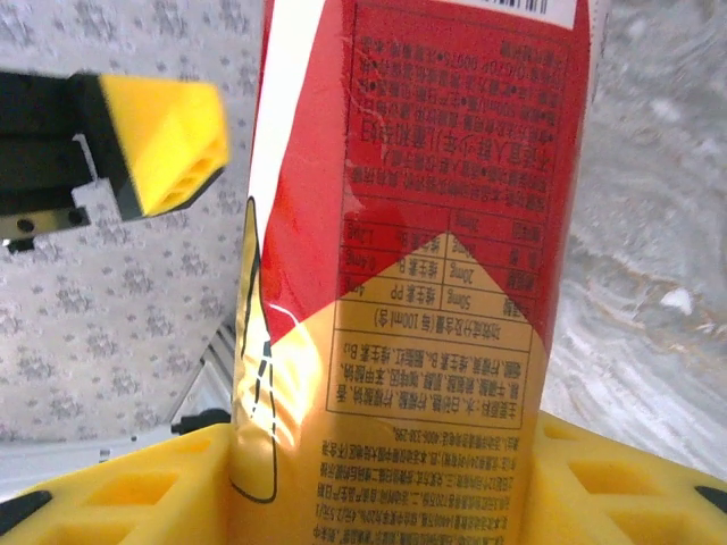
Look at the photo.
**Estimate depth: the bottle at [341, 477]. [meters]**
0.066 meters.

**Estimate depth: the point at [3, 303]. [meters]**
0.580 meters.

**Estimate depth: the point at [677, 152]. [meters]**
0.374 meters.

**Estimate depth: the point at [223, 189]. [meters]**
0.691 meters.

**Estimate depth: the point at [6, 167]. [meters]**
0.164 meters.

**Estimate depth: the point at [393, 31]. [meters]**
0.064 meters.

